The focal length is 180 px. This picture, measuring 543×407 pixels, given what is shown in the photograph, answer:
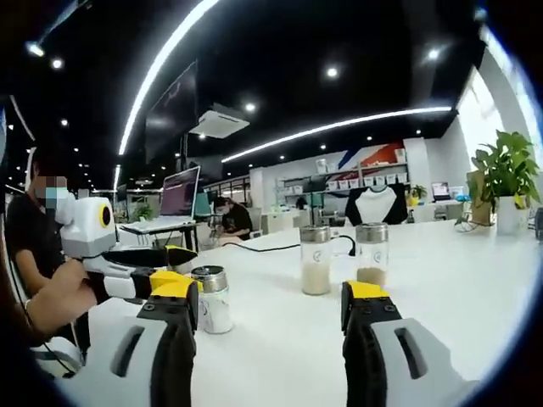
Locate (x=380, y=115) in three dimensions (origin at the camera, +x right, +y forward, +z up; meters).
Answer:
(2.228, 2.766, 1.760)

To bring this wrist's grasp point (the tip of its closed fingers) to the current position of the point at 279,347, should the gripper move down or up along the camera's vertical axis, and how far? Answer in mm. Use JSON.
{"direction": "down", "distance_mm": 108}

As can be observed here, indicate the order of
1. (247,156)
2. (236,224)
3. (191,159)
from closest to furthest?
(191,159) → (236,224) → (247,156)

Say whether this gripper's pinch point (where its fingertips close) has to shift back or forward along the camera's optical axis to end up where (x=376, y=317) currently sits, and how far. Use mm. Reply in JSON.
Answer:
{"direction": "back", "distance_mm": 72}

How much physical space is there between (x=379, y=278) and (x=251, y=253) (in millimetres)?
459

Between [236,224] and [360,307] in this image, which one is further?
[236,224]

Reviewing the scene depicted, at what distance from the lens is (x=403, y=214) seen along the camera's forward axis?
831mm

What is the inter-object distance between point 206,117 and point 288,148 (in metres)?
3.457

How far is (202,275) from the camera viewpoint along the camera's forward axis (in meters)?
0.184

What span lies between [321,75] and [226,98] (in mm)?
1762

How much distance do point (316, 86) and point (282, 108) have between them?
0.966m

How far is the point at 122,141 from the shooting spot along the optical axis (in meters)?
2.747

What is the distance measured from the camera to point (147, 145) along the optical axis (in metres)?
0.878

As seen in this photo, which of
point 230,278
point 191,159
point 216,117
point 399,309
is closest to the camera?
point 399,309

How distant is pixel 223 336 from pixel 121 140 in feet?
14.534

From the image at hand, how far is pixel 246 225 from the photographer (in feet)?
7.614

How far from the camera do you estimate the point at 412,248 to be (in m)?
0.407

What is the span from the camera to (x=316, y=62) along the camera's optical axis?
1999 mm

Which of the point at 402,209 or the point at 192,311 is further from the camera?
the point at 402,209

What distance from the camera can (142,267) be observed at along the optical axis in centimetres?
12.9

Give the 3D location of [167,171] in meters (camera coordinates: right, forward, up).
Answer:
(-3.377, 5.185, 1.049)

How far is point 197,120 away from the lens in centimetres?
59.8

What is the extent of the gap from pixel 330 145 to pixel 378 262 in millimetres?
5718

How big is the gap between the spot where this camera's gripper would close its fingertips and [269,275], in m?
0.296

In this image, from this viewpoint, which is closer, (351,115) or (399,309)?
(399,309)

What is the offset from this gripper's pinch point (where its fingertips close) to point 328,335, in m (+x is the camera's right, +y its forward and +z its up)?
(0.060, 0.035, -0.104)

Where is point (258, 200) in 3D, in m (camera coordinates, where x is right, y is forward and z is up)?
(-0.362, 5.820, 0.091)
